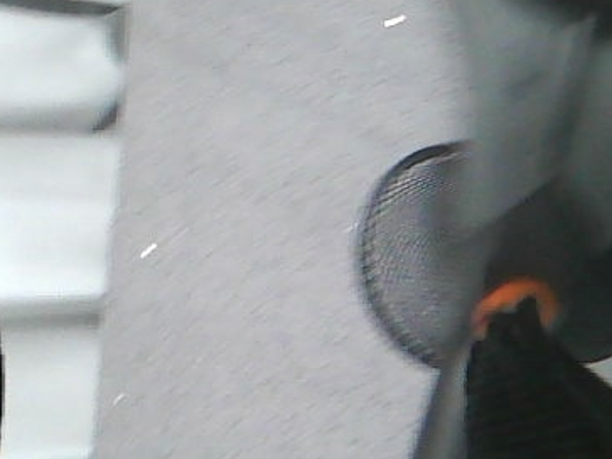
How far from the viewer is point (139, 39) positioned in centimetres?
62.0

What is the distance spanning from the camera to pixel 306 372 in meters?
0.483

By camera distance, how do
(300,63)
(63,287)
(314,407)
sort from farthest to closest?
1. (63,287)
2. (300,63)
3. (314,407)

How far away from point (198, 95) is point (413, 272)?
0.937 ft

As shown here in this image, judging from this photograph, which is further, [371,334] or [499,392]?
[371,334]

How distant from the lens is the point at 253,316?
0.514 meters

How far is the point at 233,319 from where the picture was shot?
524 millimetres

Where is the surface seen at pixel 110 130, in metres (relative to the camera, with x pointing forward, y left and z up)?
(0.640, 0.154, 0.077)

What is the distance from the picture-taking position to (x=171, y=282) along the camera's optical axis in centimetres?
56.6

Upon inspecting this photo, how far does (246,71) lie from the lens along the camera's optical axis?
540mm

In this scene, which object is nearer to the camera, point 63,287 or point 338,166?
point 338,166

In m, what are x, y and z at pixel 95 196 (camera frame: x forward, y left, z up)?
(0.602, 0.155, 0.024)

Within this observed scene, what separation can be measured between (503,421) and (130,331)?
1.656ft

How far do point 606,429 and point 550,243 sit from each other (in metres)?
0.135

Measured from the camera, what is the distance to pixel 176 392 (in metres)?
0.551

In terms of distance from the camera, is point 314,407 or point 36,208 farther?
point 36,208

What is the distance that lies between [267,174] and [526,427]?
0.425 m

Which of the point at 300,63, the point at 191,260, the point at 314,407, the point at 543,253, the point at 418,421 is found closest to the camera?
the point at 543,253

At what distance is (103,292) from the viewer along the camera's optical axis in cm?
61.4

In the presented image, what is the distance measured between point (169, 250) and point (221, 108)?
0.342 feet

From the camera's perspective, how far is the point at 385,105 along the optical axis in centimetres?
46.6

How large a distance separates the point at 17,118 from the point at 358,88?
27.3cm

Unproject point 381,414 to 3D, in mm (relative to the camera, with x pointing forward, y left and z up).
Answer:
(448, -38, -94)
